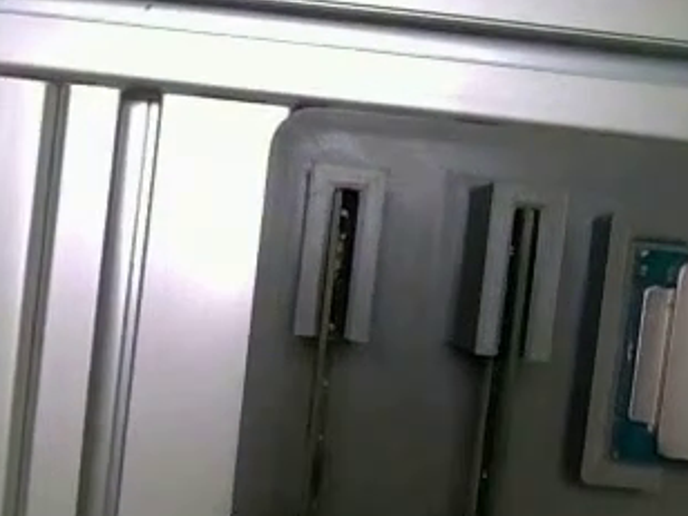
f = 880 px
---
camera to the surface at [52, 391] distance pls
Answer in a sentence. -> From where the picture was taken, the surface at [52, 391] is about 20.4 cm away.
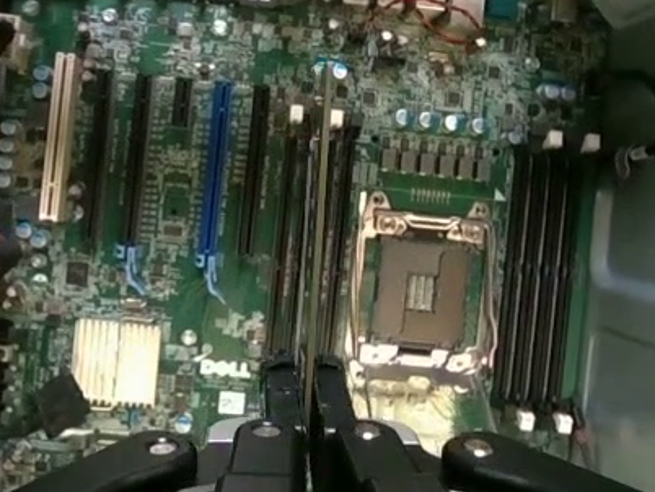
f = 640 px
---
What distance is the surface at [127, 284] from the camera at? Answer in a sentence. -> The surface at [127, 284] lies at roughly 33.5 cm from the camera.
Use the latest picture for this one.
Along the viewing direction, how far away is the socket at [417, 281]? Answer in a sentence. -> From where the picture was taken, the socket at [417, 281] is about 35.8 cm away.
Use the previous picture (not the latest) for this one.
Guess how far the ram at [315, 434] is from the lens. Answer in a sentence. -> The distance between the camera and the ram at [315, 434] comes out to 18.7 cm.
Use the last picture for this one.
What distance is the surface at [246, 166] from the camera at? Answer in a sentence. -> Looking through the camera, the surface at [246, 166] is about 33.3 cm away.
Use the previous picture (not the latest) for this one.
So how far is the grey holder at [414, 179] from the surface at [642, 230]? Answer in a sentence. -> Measured in 3D, the distance from the grey holder at [414, 179] to the surface at [642, 230] is 4.9 cm.
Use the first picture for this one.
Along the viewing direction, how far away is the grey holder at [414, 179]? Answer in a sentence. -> The grey holder at [414, 179] lies at roughly 19.6 cm from the camera.
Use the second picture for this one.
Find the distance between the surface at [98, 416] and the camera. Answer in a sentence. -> The scene depth at the surface at [98, 416] is 33.7 cm.
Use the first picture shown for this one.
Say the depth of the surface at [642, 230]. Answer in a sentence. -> The surface at [642, 230] lies at roughly 19.5 cm from the camera.
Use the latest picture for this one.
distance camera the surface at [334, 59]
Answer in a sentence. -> The estimated depth of the surface at [334, 59] from the camera is 34.5 cm.
